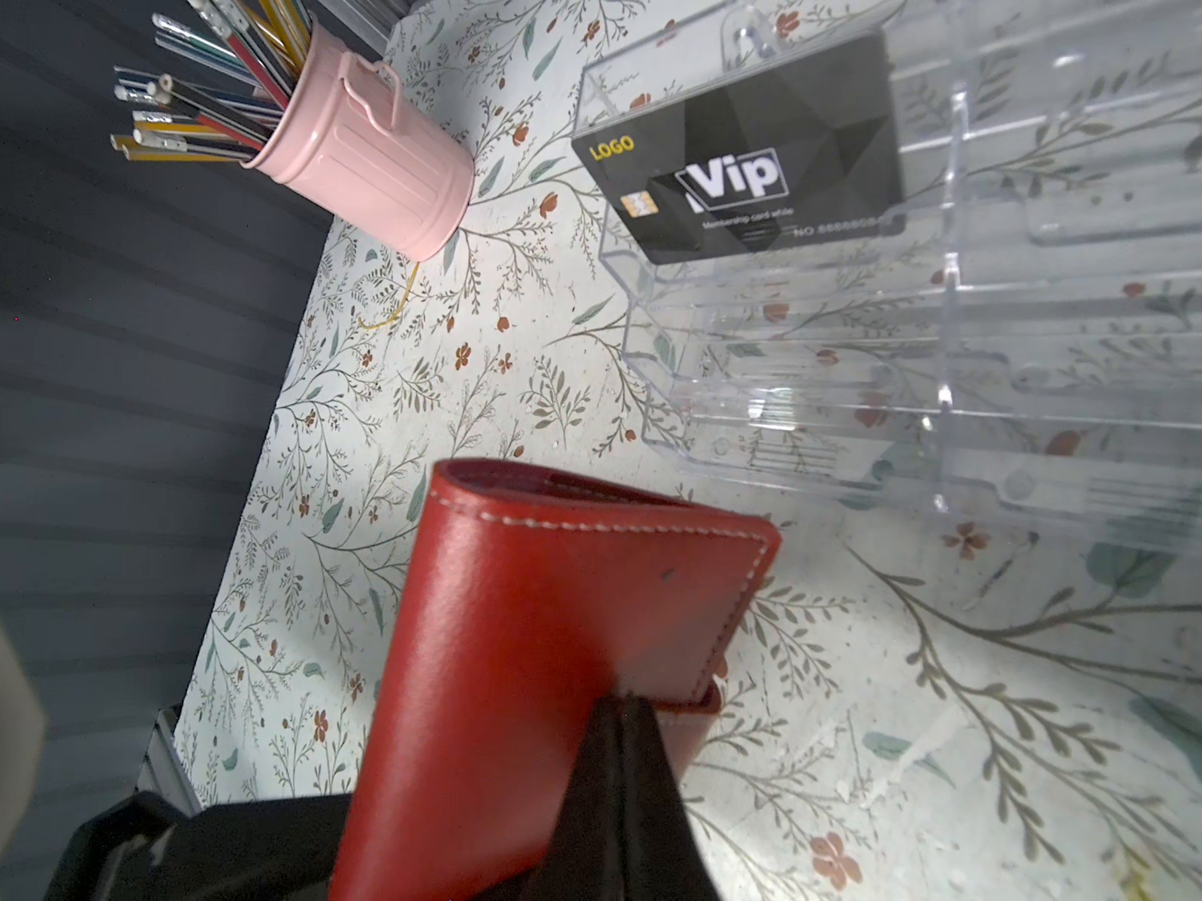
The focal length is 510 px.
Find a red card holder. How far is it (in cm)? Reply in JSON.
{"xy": [578, 592], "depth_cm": 7.8}
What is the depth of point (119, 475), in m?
0.456
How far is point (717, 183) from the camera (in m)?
0.145
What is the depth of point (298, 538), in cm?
40.8
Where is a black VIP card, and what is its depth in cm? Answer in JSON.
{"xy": [764, 164], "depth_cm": 13.4}
